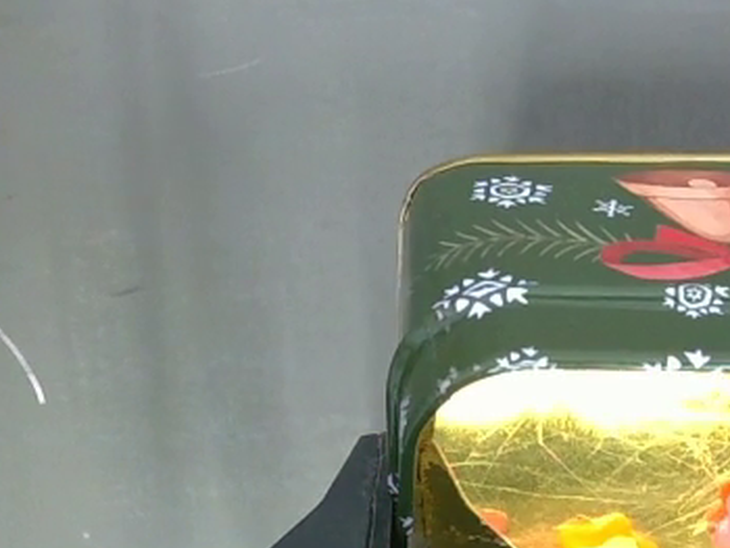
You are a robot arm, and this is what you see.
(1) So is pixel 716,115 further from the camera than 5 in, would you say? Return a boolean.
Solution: True
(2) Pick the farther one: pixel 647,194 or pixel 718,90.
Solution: pixel 718,90
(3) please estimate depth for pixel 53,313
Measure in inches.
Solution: 8.5
